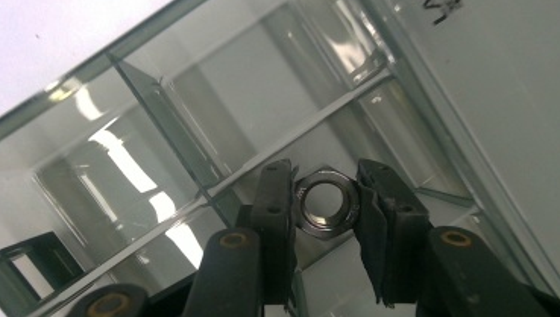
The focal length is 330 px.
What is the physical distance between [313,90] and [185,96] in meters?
0.051

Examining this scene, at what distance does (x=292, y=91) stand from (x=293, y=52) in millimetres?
16

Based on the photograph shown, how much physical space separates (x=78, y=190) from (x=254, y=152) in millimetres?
72

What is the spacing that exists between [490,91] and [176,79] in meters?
0.126

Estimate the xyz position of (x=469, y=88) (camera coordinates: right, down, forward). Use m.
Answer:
(0.076, -0.028, 0.128)

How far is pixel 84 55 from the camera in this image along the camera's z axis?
13.4 centimetres

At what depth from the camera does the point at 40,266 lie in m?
0.117

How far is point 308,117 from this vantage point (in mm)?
134

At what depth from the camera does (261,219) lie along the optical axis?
0.073m

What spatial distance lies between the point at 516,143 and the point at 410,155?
44mm

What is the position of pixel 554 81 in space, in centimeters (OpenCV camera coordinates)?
(11.2, -3.2, 12.9)

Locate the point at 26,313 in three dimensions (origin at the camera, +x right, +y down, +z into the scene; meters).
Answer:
(-0.074, 0.045, 0.098)

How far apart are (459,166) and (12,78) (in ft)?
0.598

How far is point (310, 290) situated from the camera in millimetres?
136

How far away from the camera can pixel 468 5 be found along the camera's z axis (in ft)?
0.407

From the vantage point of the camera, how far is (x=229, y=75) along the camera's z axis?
13.3 cm

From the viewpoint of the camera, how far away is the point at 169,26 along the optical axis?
12.9cm

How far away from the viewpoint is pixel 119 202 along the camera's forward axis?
0.135 meters
